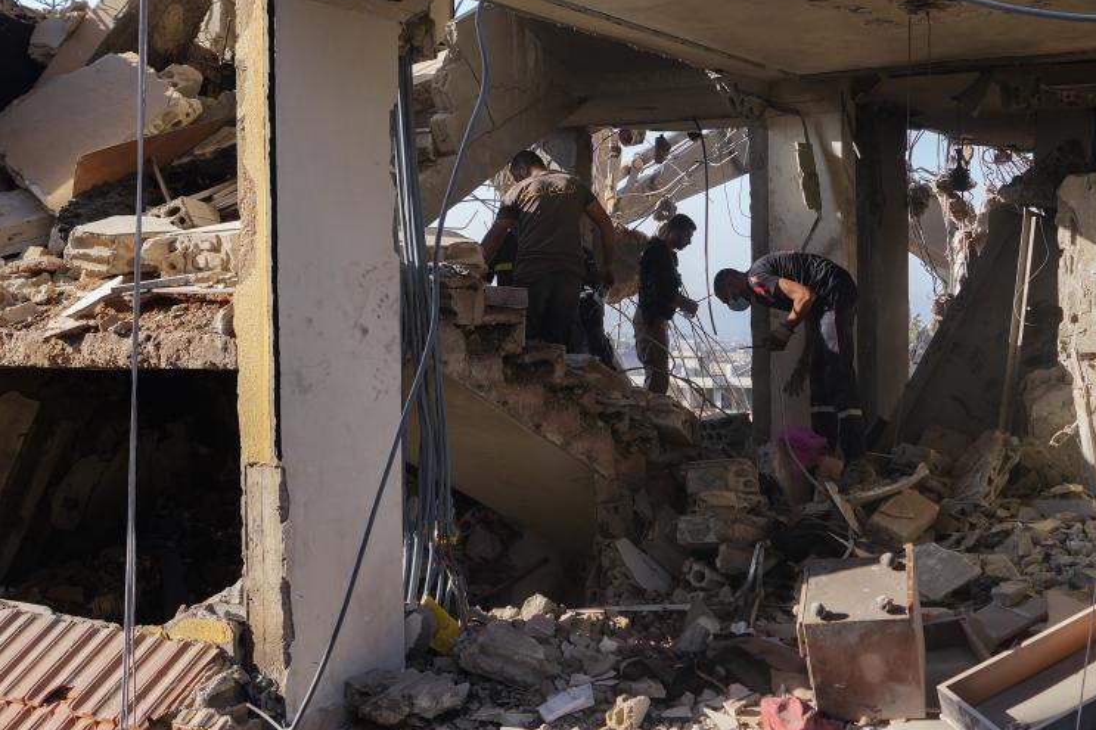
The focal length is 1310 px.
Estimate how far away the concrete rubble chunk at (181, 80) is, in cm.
839.1
